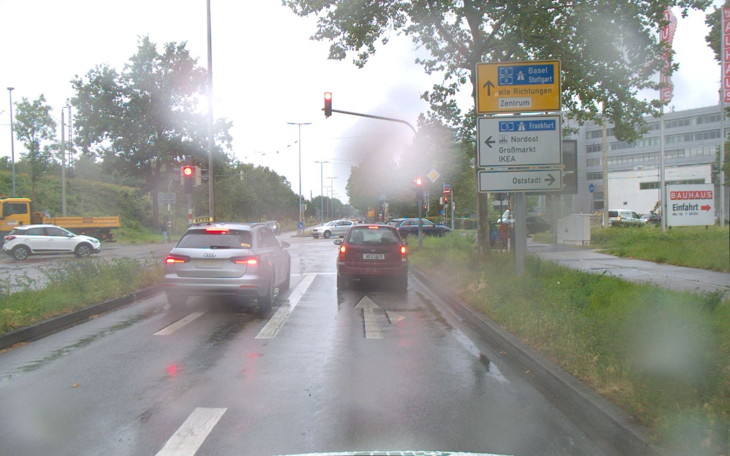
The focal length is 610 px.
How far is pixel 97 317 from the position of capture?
9.70 metres

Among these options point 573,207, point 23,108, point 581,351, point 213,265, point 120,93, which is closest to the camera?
point 581,351

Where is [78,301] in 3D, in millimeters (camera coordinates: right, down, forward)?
(-4630, 1165, 9729)

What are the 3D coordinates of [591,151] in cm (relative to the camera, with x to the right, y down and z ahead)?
(505, -159, 1409)

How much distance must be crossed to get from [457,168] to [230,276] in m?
6.55

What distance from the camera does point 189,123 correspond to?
7425 cm

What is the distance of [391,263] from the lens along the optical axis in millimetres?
13792

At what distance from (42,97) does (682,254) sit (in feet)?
169

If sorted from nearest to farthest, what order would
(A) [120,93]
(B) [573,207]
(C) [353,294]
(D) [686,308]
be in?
(D) [686,308], (C) [353,294], (B) [573,207], (A) [120,93]

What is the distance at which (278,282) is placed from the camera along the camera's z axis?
1042 cm

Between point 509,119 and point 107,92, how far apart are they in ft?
206

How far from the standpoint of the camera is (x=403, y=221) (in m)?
14.8

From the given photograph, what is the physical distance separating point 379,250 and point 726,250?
43.3 ft

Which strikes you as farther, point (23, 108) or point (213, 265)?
point (23, 108)

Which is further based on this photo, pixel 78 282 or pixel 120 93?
pixel 120 93

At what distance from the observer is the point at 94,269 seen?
11.5 meters

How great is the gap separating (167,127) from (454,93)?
2463 inches

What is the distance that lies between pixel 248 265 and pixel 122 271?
4.00 meters

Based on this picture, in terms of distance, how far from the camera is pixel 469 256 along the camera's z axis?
1460cm

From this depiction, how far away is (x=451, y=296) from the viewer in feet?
39.6

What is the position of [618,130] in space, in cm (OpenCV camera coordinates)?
(559, -203, 1387)

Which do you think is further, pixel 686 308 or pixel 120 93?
pixel 120 93

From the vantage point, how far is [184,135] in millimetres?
67178
